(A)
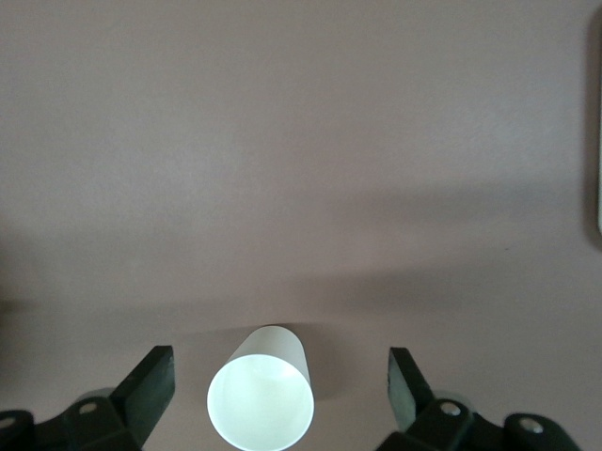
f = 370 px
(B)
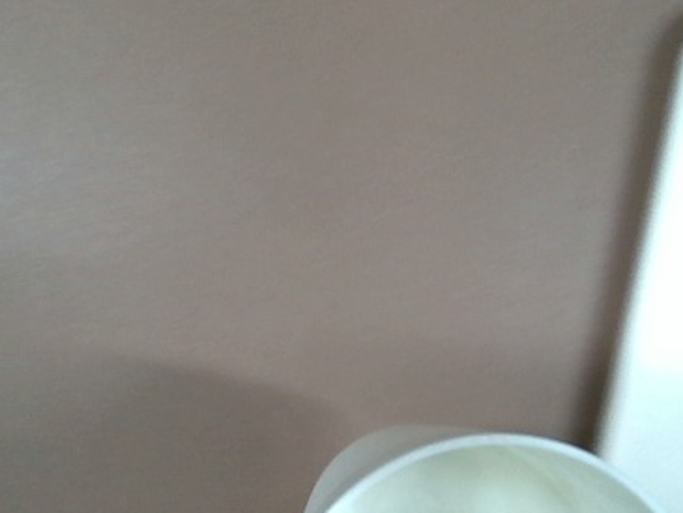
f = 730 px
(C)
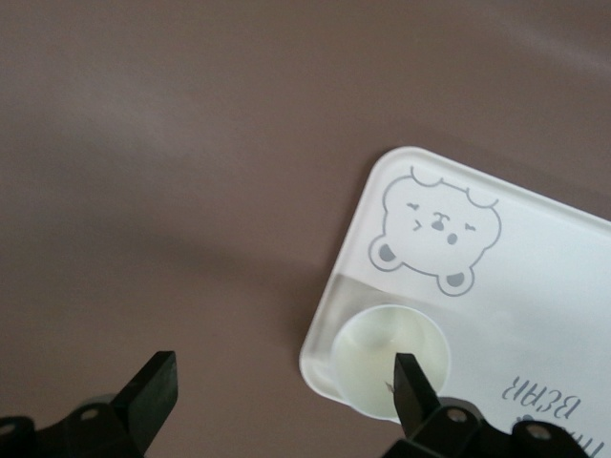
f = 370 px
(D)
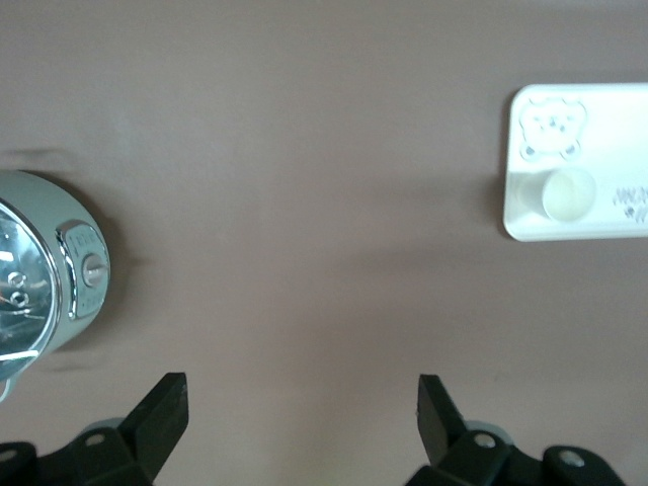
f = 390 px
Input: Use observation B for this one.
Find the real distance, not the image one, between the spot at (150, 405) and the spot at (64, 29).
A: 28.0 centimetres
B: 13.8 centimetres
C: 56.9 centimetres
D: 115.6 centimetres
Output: B
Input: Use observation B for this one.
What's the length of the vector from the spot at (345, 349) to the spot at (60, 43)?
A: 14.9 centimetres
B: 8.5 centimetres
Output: A
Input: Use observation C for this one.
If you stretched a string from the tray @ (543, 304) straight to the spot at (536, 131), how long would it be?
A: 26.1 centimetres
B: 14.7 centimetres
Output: B
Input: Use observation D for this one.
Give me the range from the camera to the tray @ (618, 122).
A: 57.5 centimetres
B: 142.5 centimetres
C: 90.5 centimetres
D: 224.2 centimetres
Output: A
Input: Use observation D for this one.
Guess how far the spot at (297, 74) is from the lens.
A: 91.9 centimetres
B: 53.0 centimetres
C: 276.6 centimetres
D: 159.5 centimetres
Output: B
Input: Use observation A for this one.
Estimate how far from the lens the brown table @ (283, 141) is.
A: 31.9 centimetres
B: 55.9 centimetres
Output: A
